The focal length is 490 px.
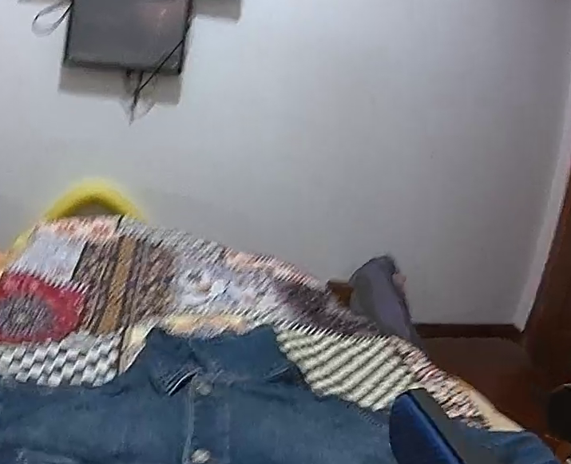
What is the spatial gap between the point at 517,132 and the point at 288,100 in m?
1.15

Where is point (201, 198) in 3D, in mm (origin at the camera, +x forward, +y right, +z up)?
(1773, -303, 123)

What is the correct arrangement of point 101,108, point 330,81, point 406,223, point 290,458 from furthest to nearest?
point 406,223, point 330,81, point 101,108, point 290,458

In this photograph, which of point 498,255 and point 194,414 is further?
point 498,255

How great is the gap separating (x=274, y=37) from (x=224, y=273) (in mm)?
1032

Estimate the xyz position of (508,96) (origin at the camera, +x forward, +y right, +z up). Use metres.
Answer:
(2.035, 1.042, 0.612)

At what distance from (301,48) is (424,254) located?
1026 millimetres

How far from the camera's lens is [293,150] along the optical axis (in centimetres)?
181.8

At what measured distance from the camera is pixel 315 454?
51.2 centimetres

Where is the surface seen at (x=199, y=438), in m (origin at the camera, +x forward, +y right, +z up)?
(0.487, -0.086, -0.221)

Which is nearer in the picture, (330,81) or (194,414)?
(194,414)

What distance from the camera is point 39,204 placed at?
160.0 centimetres

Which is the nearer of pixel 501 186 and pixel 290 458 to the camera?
pixel 290 458

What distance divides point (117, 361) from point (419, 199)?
1666 millimetres

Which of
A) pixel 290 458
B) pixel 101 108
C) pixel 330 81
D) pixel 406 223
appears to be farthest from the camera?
pixel 406 223

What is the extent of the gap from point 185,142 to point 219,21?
17.81 inches

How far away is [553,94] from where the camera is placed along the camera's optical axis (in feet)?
6.95

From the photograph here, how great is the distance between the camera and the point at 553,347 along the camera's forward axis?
213.9 cm

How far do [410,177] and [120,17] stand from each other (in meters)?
1.27

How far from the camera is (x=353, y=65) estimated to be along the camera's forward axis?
1.78 metres

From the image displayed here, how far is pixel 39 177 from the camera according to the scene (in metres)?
1.57

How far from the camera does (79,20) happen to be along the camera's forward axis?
139.4cm

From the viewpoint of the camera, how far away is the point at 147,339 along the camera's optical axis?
0.60 m
